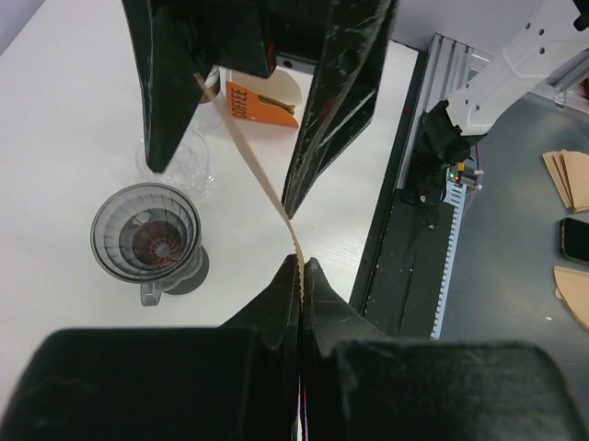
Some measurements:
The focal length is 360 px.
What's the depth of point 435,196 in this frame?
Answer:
64.6 cm.
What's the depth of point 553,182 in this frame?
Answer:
70.4 cm.
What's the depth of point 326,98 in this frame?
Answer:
15.3 cm.
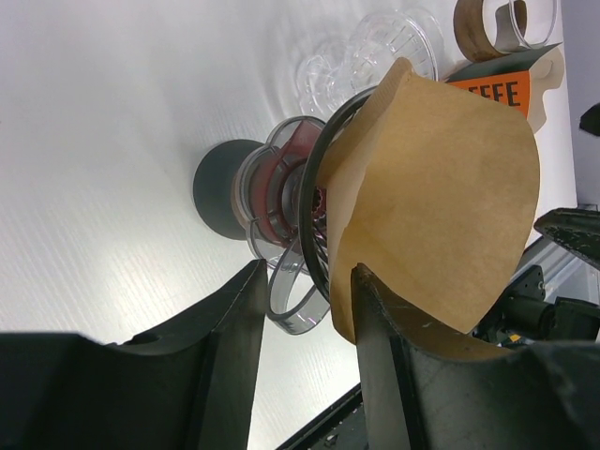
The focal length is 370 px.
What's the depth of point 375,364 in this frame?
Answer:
9.6 cm.
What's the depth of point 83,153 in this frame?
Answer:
27.3 cm.
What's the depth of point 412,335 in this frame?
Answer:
7.7 cm.
